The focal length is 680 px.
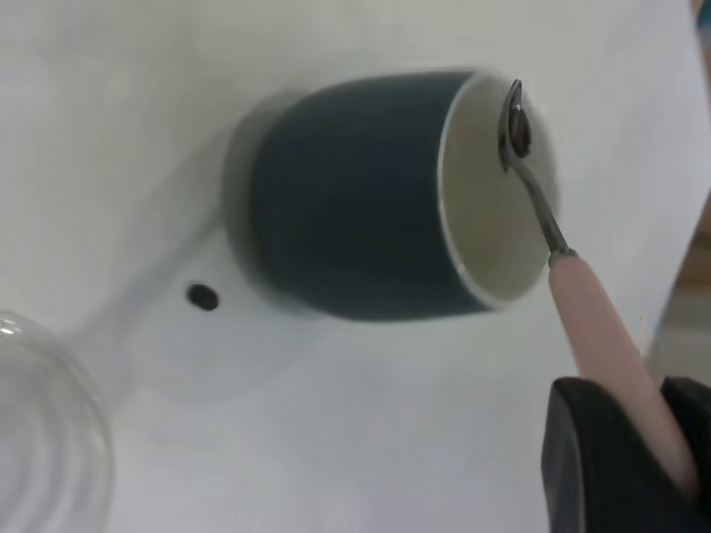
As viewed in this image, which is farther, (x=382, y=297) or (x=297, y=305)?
(x=297, y=305)

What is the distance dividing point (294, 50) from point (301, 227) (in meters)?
0.092

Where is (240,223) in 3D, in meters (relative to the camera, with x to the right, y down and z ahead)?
(-0.048, -0.020, 0.266)

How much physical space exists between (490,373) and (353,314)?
16.7 centimetres

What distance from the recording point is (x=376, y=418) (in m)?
0.323

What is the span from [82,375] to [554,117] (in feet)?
1.206

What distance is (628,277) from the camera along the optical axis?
0.564 metres

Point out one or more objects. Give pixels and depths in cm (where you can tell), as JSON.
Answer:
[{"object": "spoon", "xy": [589, 323]}, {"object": "cup", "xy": [343, 200], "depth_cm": 23.3}]

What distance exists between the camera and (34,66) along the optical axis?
0.210 m

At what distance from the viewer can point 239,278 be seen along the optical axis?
0.265 meters

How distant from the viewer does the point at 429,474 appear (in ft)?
1.155

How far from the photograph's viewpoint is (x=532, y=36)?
0.455 m

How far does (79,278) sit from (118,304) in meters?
0.016

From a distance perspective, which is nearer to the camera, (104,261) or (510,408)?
(104,261)

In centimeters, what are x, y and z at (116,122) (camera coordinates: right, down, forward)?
(-8.2, -5.1, 22.9)

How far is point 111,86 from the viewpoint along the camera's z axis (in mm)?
229

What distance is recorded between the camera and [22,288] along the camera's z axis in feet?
0.672

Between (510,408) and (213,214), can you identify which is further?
(510,408)
